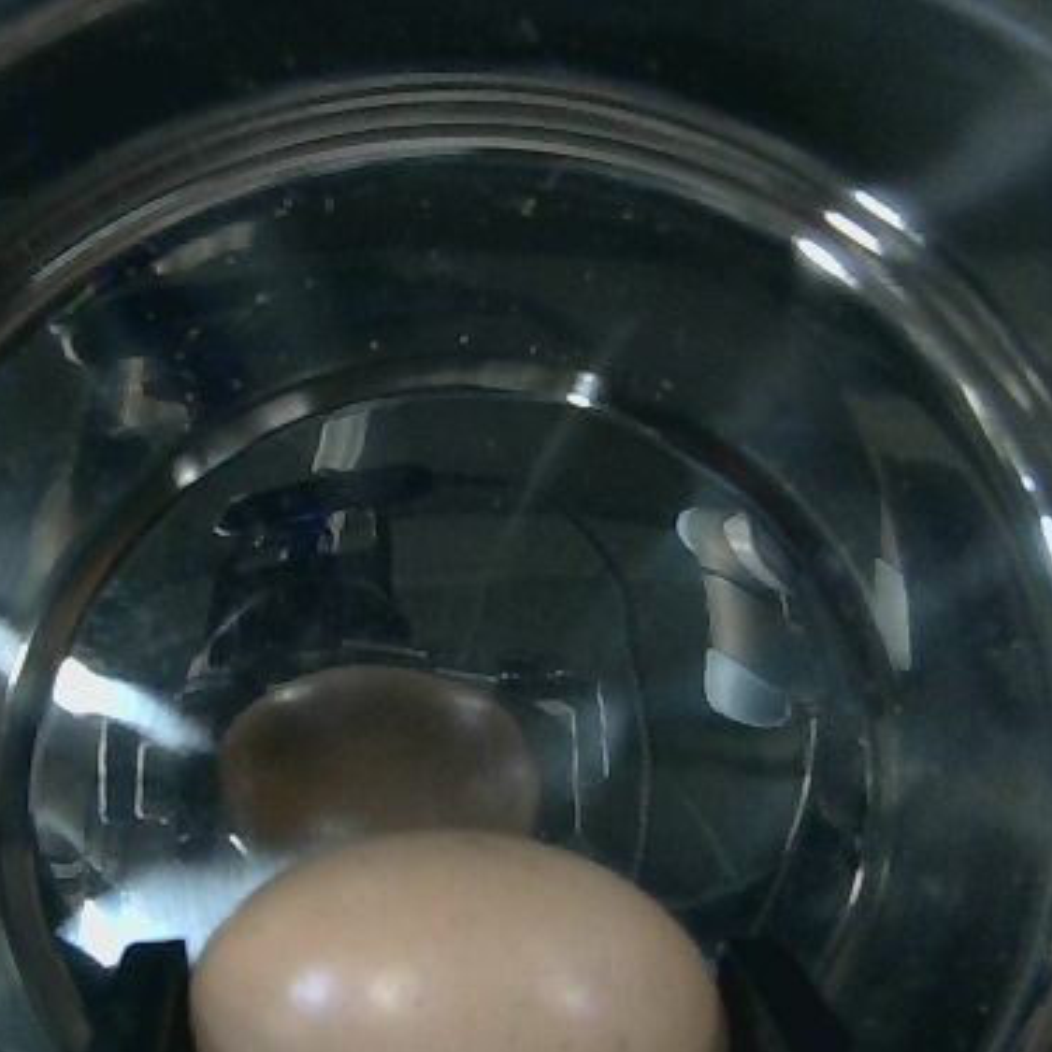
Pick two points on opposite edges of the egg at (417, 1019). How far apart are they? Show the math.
True span: about 5.5 cm
Edge pixels: (192, 1019), (722, 1019)
Span in pixels = 722 - 192 = 530 px
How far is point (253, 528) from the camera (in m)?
0.182
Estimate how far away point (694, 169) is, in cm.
15.9
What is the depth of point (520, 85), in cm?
15.1
